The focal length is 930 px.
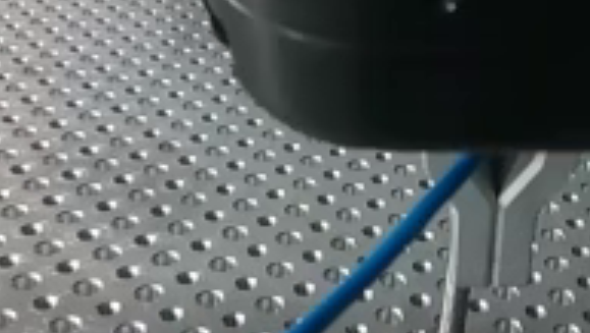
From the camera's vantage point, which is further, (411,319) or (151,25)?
(151,25)

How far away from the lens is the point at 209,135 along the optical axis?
415mm

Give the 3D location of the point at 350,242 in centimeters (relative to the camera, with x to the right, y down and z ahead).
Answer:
(2.0, 2.8, 34.6)

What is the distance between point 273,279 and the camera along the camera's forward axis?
32.2 cm

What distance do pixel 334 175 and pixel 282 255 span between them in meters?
0.064

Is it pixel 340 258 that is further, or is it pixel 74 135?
pixel 74 135

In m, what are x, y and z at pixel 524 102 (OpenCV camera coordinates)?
(0.021, -0.006, 0.085)

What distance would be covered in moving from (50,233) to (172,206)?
0.045 meters

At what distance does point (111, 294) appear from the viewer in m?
0.315

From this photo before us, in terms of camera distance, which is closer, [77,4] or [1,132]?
[1,132]

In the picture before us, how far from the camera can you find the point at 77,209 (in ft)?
1.180

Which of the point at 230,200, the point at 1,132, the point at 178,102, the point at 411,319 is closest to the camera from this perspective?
the point at 411,319

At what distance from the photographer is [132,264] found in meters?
0.330

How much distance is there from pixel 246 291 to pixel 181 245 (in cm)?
3.6

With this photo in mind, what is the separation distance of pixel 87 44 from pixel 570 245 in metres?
0.276

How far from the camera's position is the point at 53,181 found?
37.7cm

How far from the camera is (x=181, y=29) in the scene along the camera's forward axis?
52.2 cm

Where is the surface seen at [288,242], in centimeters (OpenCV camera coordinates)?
(-0.2, 2.8, 34.8)

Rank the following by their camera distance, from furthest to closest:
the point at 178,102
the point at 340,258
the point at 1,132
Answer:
the point at 178,102 > the point at 1,132 > the point at 340,258

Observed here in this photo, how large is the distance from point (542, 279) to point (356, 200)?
8.3cm

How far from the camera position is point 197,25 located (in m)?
0.529

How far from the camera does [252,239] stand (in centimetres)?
34.3

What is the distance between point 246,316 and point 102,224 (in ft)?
0.249
